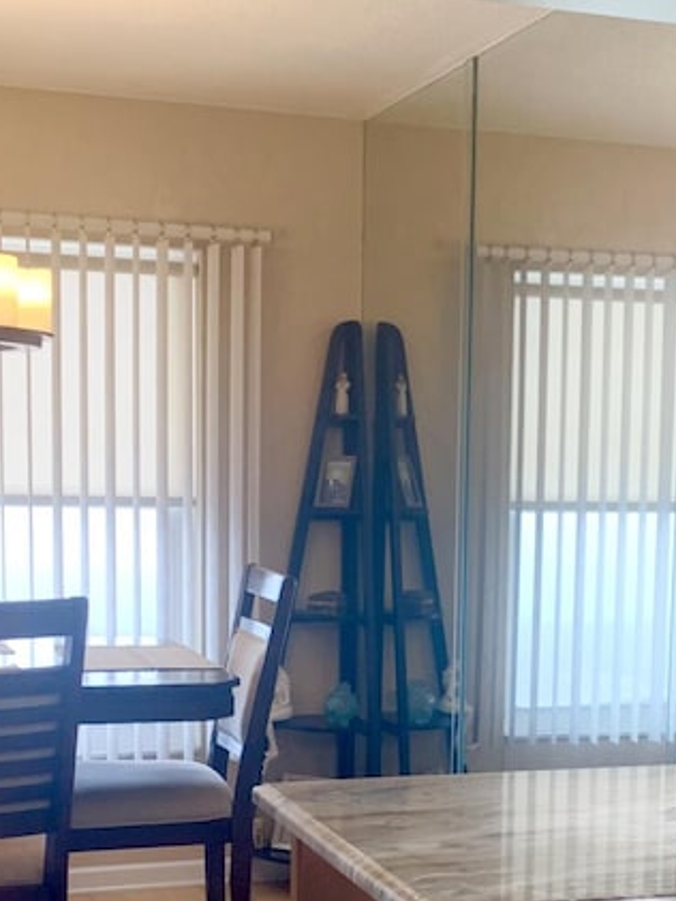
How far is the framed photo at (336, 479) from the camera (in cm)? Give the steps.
Opposite edges: (341, 455), (331, 510)
Physical size ≈ 17.9 cm
Size in the image = √((341 - 331)² + (510 - 455)²) = 56 px
Focal length ≈ 1610 px
Depth = focal length × physical size / size in the image = 1610 × 17.9 / 56 = 514.6 cm
